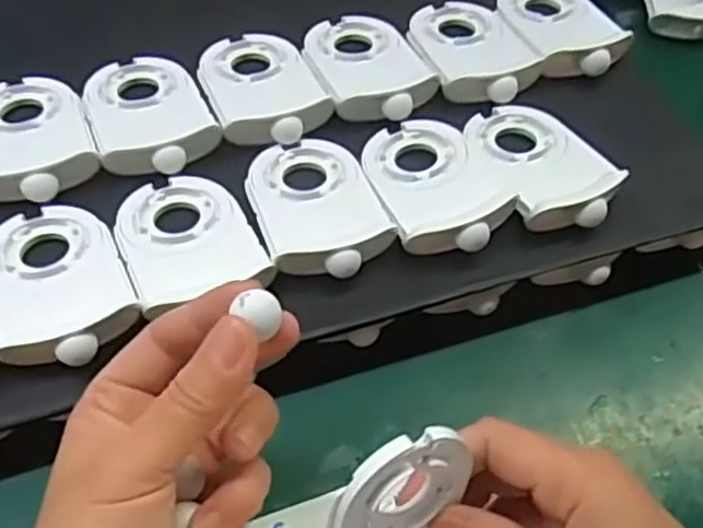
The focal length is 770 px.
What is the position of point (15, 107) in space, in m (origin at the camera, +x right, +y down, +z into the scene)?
(-0.171, -0.079, 0.405)

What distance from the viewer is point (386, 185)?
37.5 cm

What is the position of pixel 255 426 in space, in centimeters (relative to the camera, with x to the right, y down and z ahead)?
(-3.2, 5.4, 25.0)

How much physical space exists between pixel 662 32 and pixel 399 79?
0.716 ft

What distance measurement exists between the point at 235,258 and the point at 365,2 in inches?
8.21

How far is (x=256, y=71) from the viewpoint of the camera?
1.407 feet

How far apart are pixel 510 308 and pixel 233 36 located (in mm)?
219

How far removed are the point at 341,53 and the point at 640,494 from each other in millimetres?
286

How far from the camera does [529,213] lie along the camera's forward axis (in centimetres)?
36.1

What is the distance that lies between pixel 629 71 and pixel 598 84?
24mm

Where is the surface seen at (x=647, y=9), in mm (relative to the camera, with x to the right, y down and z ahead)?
(199, -170, 526)

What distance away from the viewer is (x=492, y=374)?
351 mm

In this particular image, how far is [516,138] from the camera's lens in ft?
1.327

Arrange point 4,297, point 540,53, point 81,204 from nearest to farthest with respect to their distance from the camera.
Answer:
point 4,297 → point 81,204 → point 540,53

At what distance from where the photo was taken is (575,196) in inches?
14.34

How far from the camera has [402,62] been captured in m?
0.426

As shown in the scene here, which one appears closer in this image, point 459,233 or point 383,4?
point 459,233

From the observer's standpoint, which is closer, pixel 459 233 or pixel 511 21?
pixel 459 233

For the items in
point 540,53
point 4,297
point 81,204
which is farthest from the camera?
point 540,53

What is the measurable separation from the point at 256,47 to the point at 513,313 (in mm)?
205

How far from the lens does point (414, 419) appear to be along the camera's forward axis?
0.346 metres

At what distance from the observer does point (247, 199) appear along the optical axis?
0.369 m

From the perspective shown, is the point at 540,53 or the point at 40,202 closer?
the point at 40,202
